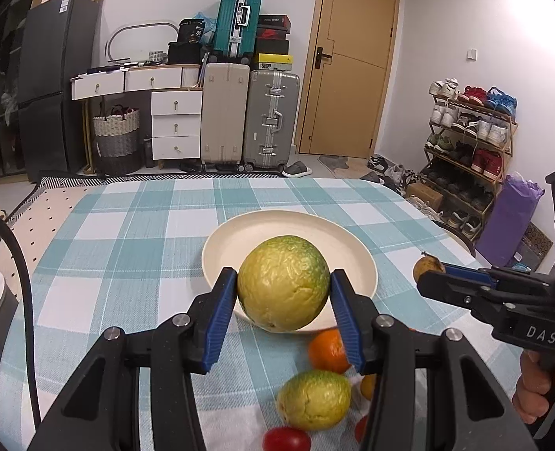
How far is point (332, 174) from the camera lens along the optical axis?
83.12 inches

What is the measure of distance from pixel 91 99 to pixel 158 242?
194.8 cm

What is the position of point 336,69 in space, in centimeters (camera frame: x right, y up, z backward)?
(60.4, 158.7, -204.3)

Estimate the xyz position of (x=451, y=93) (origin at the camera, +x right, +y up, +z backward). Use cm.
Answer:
(139.9, 103.9, -134.5)

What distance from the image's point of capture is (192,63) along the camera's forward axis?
4.687ft

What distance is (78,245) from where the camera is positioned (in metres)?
0.297

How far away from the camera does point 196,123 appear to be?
164.7 centimetres

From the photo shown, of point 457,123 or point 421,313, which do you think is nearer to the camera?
point 421,313

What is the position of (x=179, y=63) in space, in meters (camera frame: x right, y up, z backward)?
(-0.758, 1.207, -1.413)

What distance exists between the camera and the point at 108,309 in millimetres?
227

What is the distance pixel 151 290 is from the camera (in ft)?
0.887

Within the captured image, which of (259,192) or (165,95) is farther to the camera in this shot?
(165,95)

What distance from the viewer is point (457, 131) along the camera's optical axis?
1393mm

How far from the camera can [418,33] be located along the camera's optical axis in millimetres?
1636

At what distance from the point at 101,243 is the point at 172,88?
162.4cm

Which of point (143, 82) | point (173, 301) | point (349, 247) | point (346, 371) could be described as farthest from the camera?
point (143, 82)

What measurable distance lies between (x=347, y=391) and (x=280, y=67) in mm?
1997

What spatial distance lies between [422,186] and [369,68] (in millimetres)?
1432

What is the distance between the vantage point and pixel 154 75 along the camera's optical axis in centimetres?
134.2

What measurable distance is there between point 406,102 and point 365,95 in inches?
18.59

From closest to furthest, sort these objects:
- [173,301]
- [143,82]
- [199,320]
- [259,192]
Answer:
[199,320] → [173,301] → [259,192] → [143,82]

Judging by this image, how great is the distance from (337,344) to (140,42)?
2.351 metres

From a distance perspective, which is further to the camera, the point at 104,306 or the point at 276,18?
the point at 276,18
